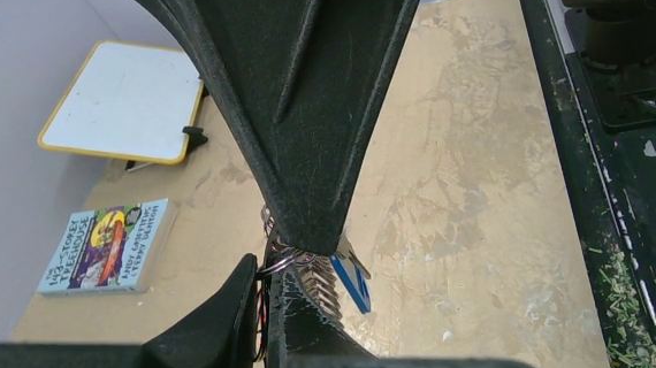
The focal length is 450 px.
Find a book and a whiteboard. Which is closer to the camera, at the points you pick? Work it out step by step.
Book: at (107, 251), depth ≈ 61.1 cm
Whiteboard: at (132, 96), depth ≈ 73.6 cm
Depths: 61.1 < 73.6
Closer to the camera: book
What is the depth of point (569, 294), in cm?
34.6
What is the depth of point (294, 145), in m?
0.112
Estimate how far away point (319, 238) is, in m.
0.113
